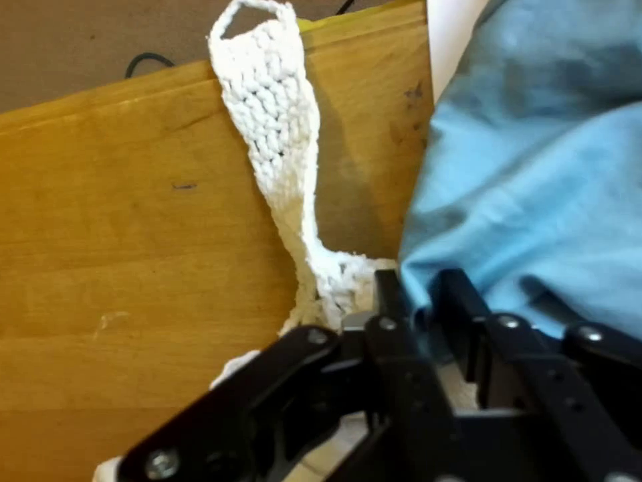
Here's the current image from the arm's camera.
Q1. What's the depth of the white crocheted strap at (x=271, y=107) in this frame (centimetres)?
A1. About 23.7 centimetres.

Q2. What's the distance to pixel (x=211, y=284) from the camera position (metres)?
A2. About 0.272 metres.

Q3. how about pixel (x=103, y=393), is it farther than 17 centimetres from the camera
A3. Yep.

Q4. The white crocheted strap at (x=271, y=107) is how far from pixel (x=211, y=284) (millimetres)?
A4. About 102 millimetres.

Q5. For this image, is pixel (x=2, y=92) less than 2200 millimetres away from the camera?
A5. Yep.

